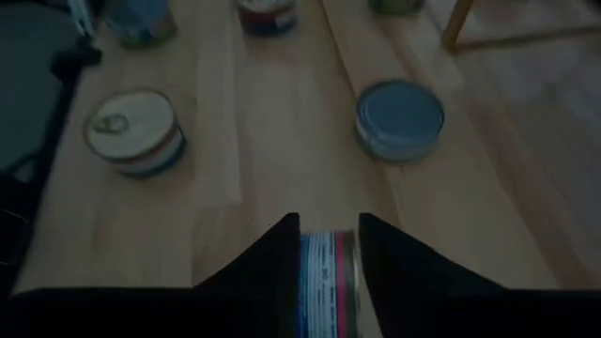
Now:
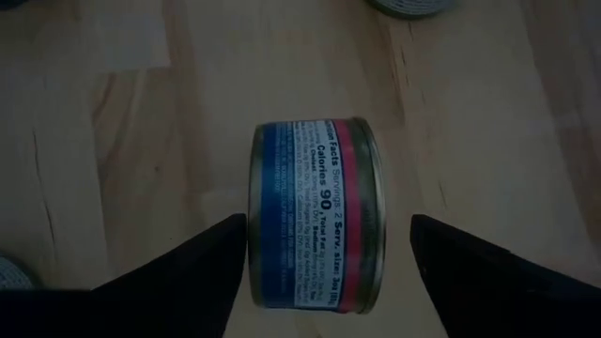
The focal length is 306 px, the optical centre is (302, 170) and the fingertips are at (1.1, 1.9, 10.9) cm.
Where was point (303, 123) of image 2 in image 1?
[316, 232]
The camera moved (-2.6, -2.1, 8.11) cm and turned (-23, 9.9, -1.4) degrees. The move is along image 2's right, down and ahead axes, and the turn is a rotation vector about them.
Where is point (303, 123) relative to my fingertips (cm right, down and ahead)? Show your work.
Match in image 1: (316, 232)
Lens distortion: small
With the camera's turn undone = (316, 232) rotated by (23, -9.9, 1.4) degrees = (262, 107)
Shift in x = 262 - 303 = -41 px
Pixels from centre = 262 - 302 = -40 px
Depth = (focal length * move right - pixels from centre * move ahead) / shift = (306 * (-2.6) - (-40) * 8.11) / (-41) = (-795.6 - (-324.4)) / (-41) = -471.2 / (-41) = 11.5 cm
Right of the camera = (x - centre x) * depth / focal length = (303 - 302) * 11.5 / 306 = 0.0 cm
Down from the camera = (y - centre y) * depth / focal length = (123 - 170) * 11.5 / 306 = -1.8 cm
From the fingertips = (right, down, depth) - fingertips = (0.0, -1.8, 11.5) - (1.1, 1.9, 10.9) = (-1.1, -3.7, 0.6) cm
Between the fingers? no
